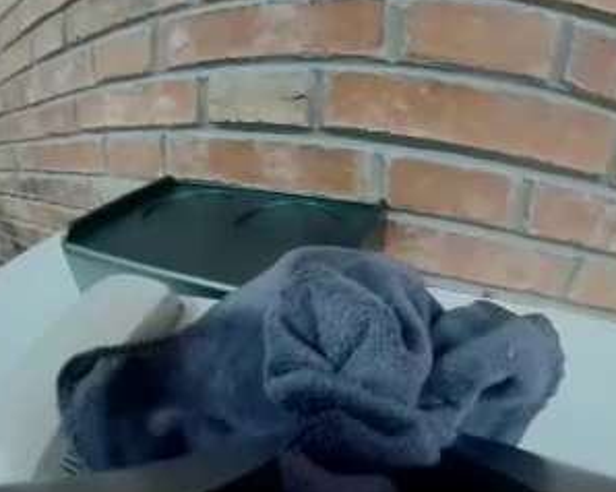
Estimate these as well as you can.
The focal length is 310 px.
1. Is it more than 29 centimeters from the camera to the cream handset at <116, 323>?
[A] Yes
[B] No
B
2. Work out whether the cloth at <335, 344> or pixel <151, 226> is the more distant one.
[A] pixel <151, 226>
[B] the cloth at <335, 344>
A
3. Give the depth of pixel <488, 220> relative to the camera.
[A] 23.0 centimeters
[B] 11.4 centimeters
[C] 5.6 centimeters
A
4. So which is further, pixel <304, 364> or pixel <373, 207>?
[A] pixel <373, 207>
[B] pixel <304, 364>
A
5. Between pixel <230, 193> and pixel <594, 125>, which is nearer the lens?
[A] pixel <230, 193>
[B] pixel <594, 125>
B
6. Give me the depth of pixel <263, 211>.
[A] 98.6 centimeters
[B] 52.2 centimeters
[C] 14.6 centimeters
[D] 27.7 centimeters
D
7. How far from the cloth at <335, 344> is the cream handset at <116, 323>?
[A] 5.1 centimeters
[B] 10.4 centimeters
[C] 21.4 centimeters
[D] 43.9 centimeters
B
